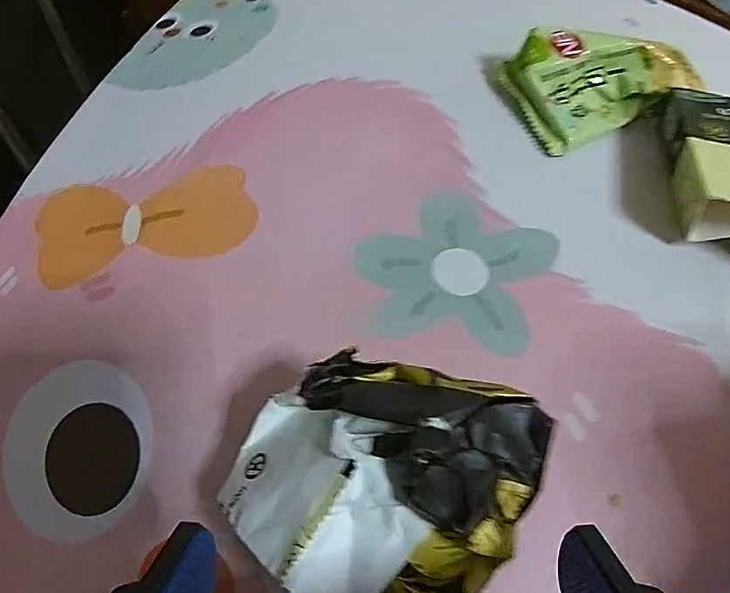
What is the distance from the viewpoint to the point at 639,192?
236mm

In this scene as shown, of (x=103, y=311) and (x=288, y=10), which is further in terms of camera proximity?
(x=288, y=10)

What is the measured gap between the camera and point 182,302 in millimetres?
208

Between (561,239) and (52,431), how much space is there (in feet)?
0.73

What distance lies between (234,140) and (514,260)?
0.471ft

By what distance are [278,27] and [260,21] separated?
17 mm

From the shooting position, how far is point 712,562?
15.0 cm

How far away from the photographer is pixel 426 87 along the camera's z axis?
0.889ft

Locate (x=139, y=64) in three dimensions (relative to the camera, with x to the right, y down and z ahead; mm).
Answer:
(-139, -150, 297)

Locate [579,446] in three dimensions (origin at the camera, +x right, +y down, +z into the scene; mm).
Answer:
(76, 52, 175)

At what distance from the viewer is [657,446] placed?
174mm

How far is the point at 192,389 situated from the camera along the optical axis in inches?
7.45

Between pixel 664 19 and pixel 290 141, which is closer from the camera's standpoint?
pixel 290 141

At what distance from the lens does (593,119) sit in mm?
253

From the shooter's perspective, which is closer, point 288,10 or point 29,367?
point 29,367

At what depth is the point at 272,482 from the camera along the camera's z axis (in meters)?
0.13

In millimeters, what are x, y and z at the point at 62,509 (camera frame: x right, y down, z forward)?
(-114, 74, 167)

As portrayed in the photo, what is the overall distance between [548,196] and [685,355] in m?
0.09

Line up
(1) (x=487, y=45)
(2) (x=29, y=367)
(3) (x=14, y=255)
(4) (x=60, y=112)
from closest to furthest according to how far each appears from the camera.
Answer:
(2) (x=29, y=367)
(3) (x=14, y=255)
(1) (x=487, y=45)
(4) (x=60, y=112)

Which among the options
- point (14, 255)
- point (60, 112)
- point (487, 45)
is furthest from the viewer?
point (60, 112)

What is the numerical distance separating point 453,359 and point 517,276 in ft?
0.15

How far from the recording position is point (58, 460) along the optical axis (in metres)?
0.18

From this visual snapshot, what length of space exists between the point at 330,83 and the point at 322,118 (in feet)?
0.10
